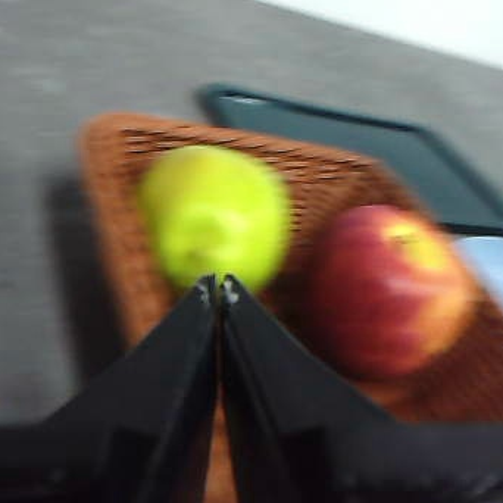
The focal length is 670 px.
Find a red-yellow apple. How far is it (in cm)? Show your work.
Location: (389, 289)
Edge pixels: (324, 235), (442, 353)
Size in pixels = √((442 − 324)² + (353 − 235)²) = 167 px
Actual size ≈ 7.0 cm
Depth = focal length × actual size ÷ size in pixels = 670 × 7.0 ÷ 167 = 28.1 cm
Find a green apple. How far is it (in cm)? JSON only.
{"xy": [216, 216], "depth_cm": 26.4}
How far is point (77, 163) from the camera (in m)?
0.395
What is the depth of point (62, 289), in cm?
30.5
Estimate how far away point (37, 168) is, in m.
0.375
